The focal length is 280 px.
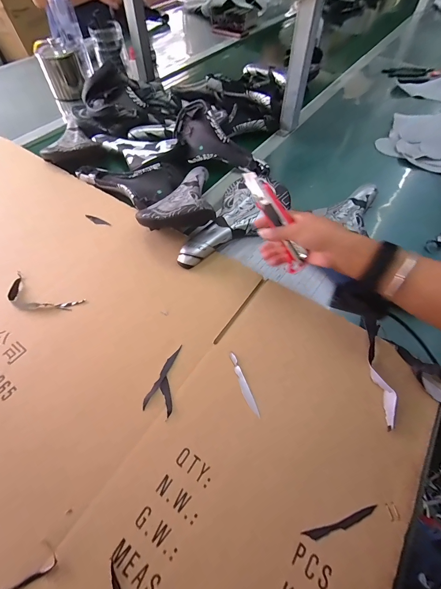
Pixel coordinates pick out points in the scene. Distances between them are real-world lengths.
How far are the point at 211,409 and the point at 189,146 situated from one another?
62.7 cm

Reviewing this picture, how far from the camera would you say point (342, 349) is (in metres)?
0.41

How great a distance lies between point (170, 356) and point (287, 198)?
0.38 m

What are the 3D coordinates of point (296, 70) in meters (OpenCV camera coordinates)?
(0.186, -0.549, 0.685)

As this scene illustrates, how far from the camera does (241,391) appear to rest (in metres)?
0.38

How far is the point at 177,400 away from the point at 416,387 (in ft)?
1.06

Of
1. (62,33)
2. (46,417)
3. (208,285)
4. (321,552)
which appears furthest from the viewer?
(62,33)

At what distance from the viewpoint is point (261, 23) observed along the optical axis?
4.675 feet

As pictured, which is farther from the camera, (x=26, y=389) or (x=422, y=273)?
(x=26, y=389)

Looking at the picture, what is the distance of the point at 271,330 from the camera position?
419 millimetres

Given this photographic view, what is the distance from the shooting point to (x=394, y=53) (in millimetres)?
2002

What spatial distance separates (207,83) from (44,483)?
98.2 centimetres

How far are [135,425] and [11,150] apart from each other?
0.72 meters

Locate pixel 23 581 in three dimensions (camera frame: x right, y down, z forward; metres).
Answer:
(-0.190, 0.275, 0.268)

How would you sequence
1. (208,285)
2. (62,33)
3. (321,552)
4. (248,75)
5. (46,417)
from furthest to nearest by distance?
(248,75) → (62,33) → (208,285) → (46,417) → (321,552)

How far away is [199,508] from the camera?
0.31 metres

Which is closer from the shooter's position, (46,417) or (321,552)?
(321,552)

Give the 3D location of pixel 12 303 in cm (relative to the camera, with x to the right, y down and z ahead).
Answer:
(-32.8, 1.5, 44.1)

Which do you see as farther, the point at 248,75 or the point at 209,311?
the point at 248,75

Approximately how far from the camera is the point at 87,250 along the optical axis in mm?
515

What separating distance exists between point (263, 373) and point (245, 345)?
0.05 meters

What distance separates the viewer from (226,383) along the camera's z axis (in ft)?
1.25

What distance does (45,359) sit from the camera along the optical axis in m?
0.40
